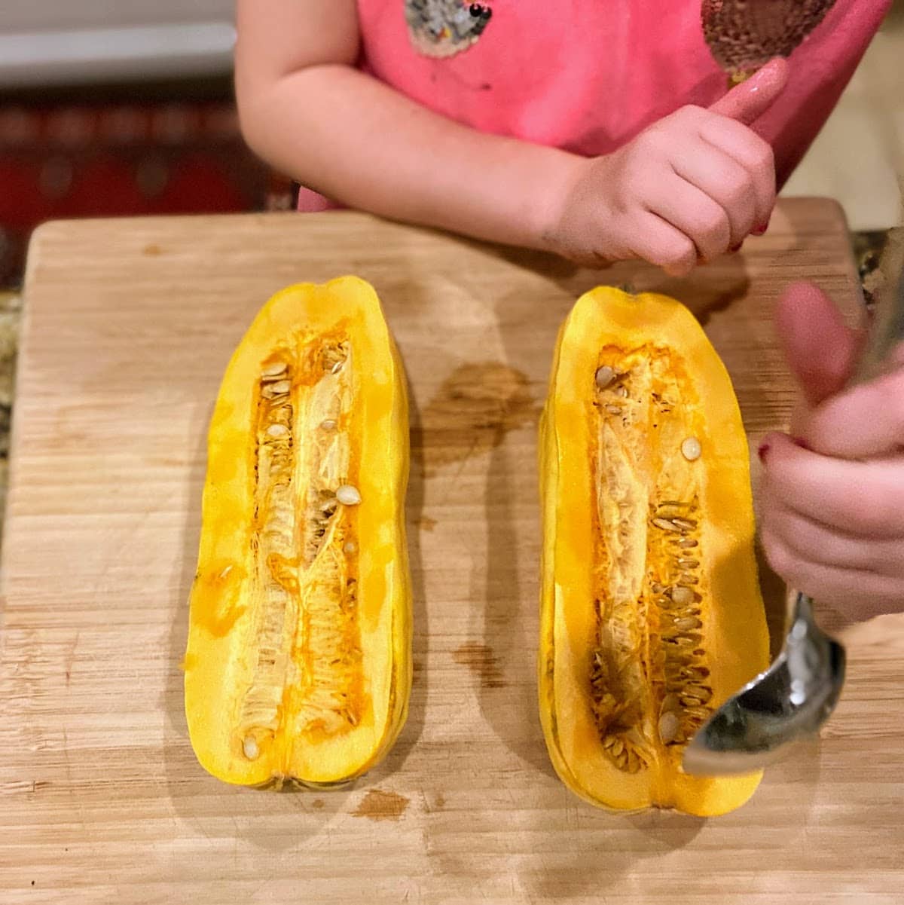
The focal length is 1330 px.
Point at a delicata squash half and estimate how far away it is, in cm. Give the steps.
Pixel: (643, 556)
Edge pixels: (639, 295), (647, 805)
Size in pixels = sqrt((647 - 639)**2 + (805 - 295)**2) = 510 px
Physical size ~ 17.5 cm
Depth = focal length * physical size / size in pixels = 1330 * 17.5 / 510 = 45.6 cm
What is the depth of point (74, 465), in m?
0.50
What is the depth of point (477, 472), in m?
0.50
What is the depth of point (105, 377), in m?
0.52
